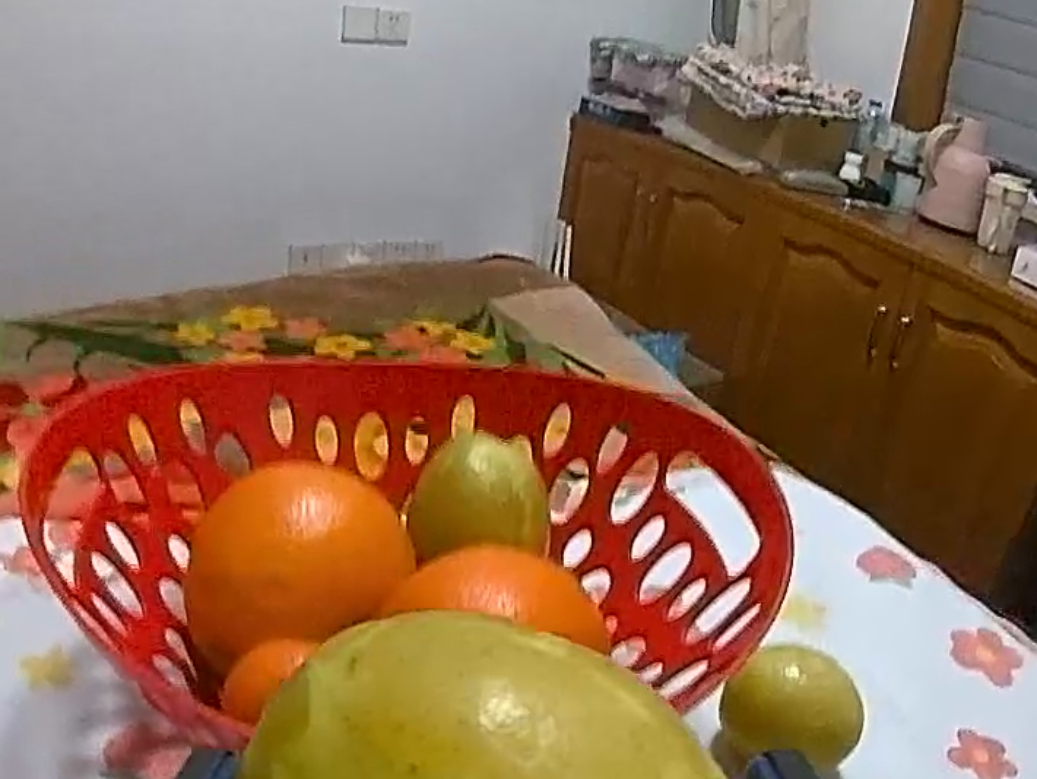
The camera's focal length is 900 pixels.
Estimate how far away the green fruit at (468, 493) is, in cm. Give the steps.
Actual size: about 5.2 cm
Opposite edges: (410, 497), (547, 489)
Size in pixels = sqrt((547 - 410)^2 + (497 - 489)^2) = 137 px
Depth = focal length * actual size / size in pixels = 900 * 5.2 / 137 = 34.2 cm
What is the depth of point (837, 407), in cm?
166.4
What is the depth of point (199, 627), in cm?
28.7
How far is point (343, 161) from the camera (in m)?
2.048
